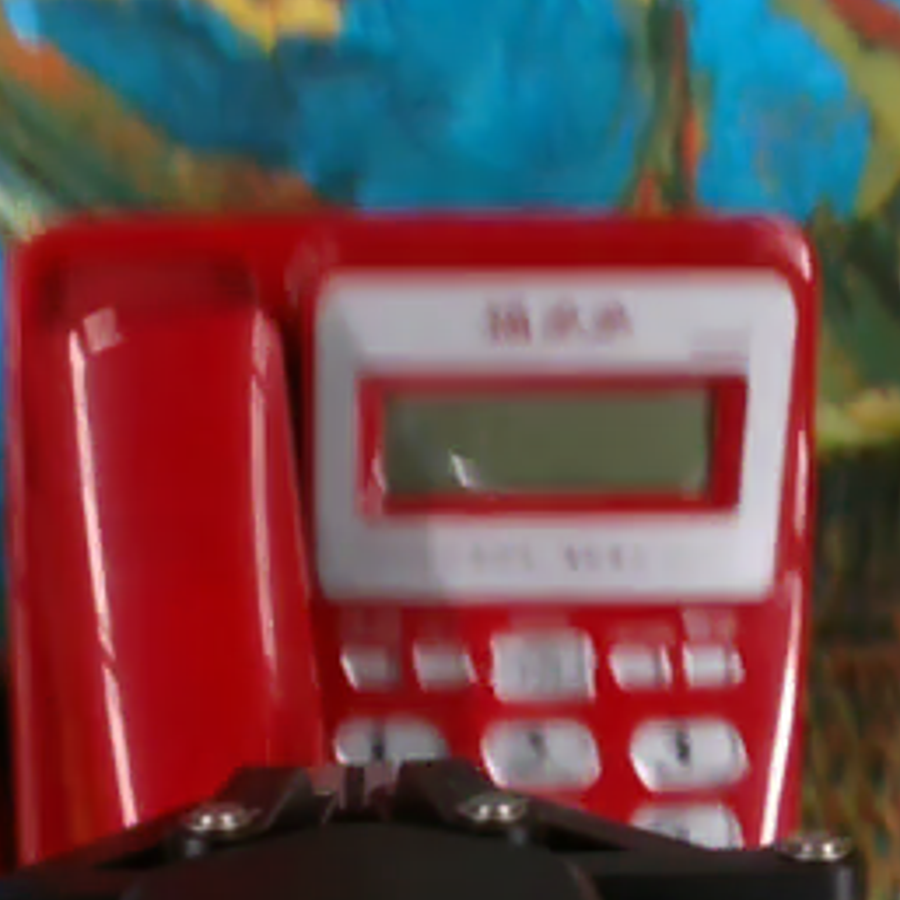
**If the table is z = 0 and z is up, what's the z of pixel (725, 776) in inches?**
About 1.6 in.

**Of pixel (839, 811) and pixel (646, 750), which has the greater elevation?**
Pixel (646, 750).

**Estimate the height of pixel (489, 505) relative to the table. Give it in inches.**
About 2.1 in.

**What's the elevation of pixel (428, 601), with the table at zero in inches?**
About 1.9 in.

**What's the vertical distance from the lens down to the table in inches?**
About 14.4 in.

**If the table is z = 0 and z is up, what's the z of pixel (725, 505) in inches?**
About 2.1 in.

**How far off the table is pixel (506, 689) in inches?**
About 1.8 in.

